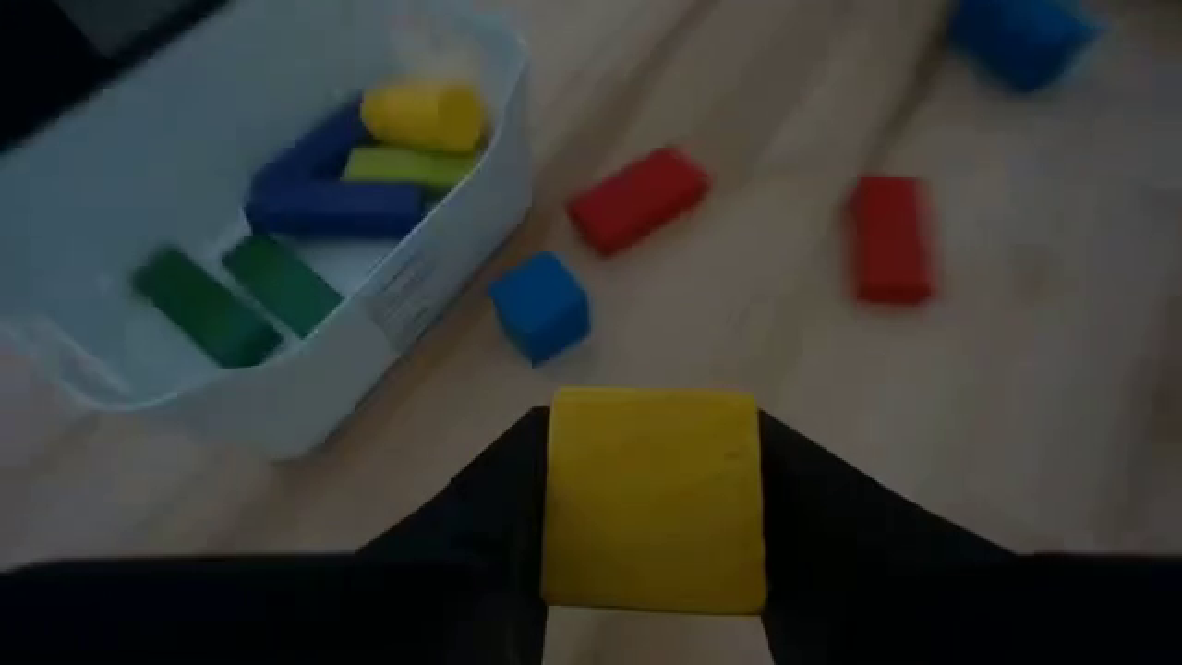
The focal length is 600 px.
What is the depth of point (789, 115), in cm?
31.2
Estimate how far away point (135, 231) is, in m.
0.261
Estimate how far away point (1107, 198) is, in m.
0.272
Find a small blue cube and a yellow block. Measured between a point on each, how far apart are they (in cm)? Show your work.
Small blue cube: pixel (540, 296), depth ≈ 23.4 cm
Yellow block: pixel (654, 488), depth ≈ 8.2 cm
Gap in the image plane ≈ 4.7 cm
Depth gap = 23.4 - 8.2 = 15.2 cm
Total distance = √(gap in the image plane² + depth gap²) = √(4.7² + 15.2²) = 15.9 cm
